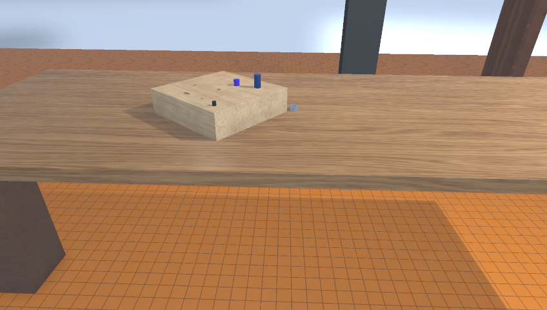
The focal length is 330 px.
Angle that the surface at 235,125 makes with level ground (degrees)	90
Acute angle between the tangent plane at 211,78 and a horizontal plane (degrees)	0
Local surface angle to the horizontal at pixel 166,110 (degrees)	90
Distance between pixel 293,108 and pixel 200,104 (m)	0.23
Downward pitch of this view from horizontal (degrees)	29
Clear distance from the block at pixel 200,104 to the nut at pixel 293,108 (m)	0.01
